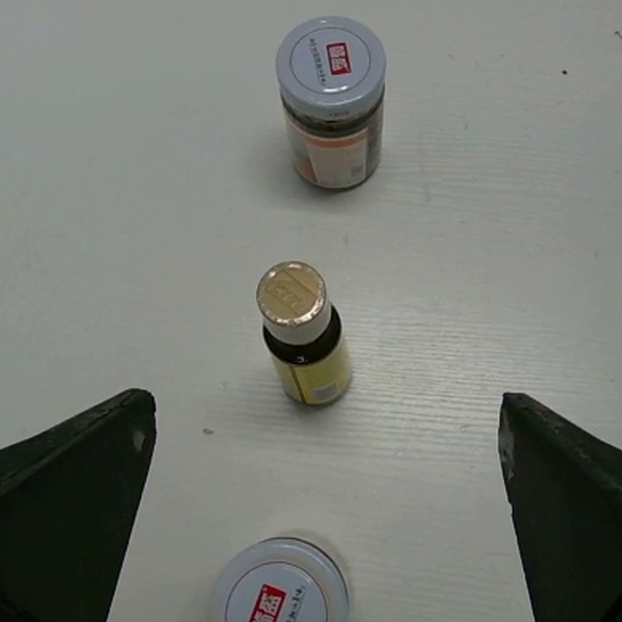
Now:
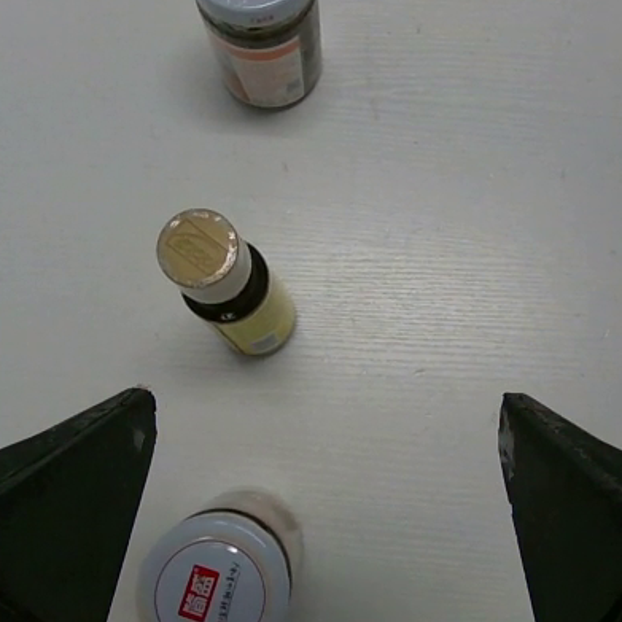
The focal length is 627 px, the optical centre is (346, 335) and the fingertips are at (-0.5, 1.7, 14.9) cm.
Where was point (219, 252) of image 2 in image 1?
[309, 297]
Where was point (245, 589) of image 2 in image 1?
[309, 610]
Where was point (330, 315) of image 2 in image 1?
[382, 372]
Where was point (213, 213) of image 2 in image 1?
[305, 265]
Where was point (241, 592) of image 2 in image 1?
[305, 612]
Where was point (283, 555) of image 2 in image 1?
[343, 583]
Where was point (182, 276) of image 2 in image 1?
[277, 315]
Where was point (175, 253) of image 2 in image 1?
[272, 297]
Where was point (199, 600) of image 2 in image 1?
[266, 618]
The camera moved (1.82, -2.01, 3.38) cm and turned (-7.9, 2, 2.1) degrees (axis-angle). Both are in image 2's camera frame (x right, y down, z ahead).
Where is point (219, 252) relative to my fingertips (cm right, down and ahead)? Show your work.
Same point in image 1: (309, 297)
Lens distortion: small
Corrected for the turn = (309, 297) rotated by (7.9, -2, -2.1) degrees = (283, 211)
Parallax in x = 283 - 219 = 64 px
Pixels from centre = 283 - 346 = -63 px
Depth = (focal length * move right - pixels from centre * move ahead) / parallax = (627 * 1.82 - (-63) * 3.38) / 64 = (1141.14 - (-212.94)) / 64 = 1354.08 / 64 = 21.2 cm
Right of the camera = (x - centre x) * depth / focal length = (219 - 346) * 21.2 / 627 = -4.3 cm
Down from the camera = (y - centre y) * depth / focal length = (252 - 335) * 21.2 / 627 = -2.8 cm
From the fingertips = (right, down, depth) - fingertips = (-4.3, -2.8, 21.2) - (-0.5, 1.7, 14.9) = (-3.8, -4.5, 6.3) cm
Between the fingers? no
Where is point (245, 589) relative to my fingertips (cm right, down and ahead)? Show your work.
Same point in image 1: (309, 610)
Lens distortion: small
Corrected for the turn = (309, 610) rotated by (7.9, -2, -2.1) degrees = (297, 514)
Parallax in y = 514 - 589 = -75 px
Pixels from centre = 514 - 335 = 179 px
Depth = (focal length * move down - pixels from centre * move ahead) / parallax = (627 * (-2.01) - 179 * 3.38) / (-75) = (-1260.27 - 605.02) / (-75) = -1865.29 / (-75) = 24.9 cm
Right of the camera = (x - centre x) * depth / focal length = (245 - 346) * 24.9 / 627 = -4.0 cm
Down from the camera = (y - centre y) * depth / focal length = (589 - 335) * 24.9 / 627 = 10.1 cm
From the fingertips = (right, down, depth) - fingertips = (-4.0, 10.1, 24.9) - (-0.5, 1.7, 14.9) = (-3.5, 8.4, 10.0) cm
Between the fingers? no
